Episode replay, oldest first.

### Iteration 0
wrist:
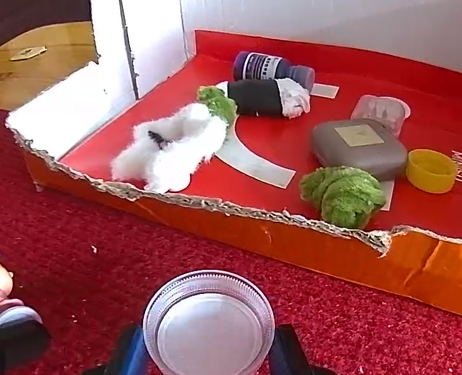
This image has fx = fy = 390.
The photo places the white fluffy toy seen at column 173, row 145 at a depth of 19.1 cm.
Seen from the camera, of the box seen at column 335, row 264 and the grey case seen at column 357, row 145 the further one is the grey case.

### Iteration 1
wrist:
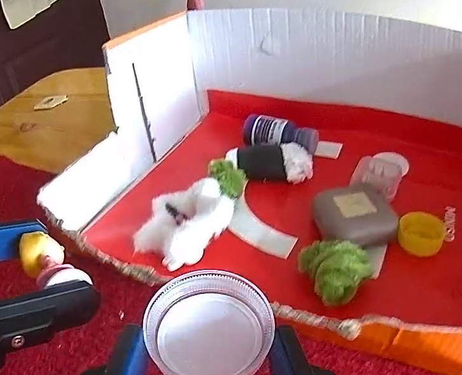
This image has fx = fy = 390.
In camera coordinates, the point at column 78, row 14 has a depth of 146.1 cm.
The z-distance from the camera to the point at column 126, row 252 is 23.6 cm.
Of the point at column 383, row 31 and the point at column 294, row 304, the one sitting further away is the point at column 383, row 31.
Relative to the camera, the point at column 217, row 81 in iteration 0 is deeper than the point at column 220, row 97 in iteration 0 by 8.3 cm.
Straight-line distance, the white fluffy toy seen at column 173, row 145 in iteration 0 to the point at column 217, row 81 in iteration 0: 13.9 cm.
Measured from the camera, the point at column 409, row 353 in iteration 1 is 14.4 cm away.
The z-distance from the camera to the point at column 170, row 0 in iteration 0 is 30.8 cm.
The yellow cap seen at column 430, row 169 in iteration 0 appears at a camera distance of 20.4 cm.
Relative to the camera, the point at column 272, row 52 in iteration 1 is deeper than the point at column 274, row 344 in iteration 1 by 22.1 cm.
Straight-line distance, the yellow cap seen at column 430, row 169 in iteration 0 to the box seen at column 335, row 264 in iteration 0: 9.9 cm.
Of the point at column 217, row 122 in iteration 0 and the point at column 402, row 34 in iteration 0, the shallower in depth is the point at column 217, row 122 in iteration 0.
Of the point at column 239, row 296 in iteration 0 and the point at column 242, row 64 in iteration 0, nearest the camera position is the point at column 239, row 296 in iteration 0.
